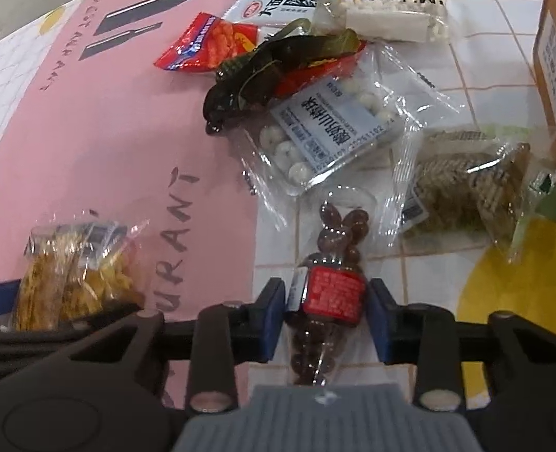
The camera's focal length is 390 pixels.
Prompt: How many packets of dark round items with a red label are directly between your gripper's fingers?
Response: There is one packet between my gripper's fingers.

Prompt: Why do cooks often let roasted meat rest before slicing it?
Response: Resting helps the meat keep more of its juices when it is cut.

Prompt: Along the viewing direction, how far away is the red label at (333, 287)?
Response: 0.131 m

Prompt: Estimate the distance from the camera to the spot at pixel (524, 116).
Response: 0.180 m

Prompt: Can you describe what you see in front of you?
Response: I see my black gripper over a clear packet of dark round items with a red label, with several other small wrapped packets scattered on a white and pink surface.

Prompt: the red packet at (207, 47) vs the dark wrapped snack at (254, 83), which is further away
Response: The red packet

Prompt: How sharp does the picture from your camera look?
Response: Somewhat soft and grainy

